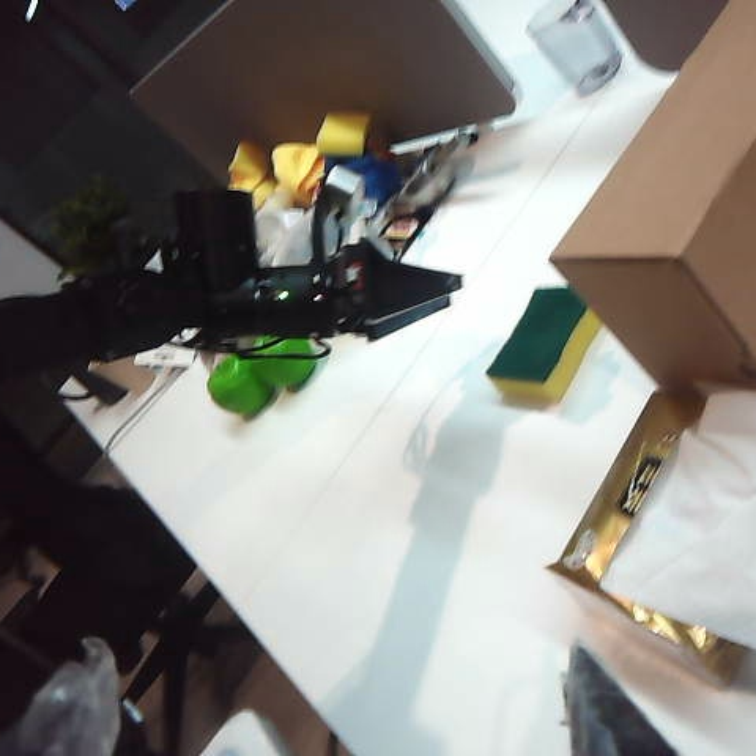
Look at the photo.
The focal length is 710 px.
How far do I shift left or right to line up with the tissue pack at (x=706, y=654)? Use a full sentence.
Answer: The TCP must translate sideways to align with the tissue pack at (x=706, y=654), by 145mm to the right.
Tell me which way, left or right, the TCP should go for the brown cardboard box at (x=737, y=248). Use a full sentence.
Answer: To reach the brown cardboard box at (x=737, y=248), the hand has to go right.
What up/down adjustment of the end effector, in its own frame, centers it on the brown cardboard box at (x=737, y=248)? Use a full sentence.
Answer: The up/down offset of the brown cardboard box at (x=737, y=248) from the tool axis, in the end effector's frame, is 44mm down.
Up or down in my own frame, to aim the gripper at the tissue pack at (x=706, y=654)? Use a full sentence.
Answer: For pointing at the tissue pack at (x=706, y=654), the required vertical shift in the end effector's frame is down.
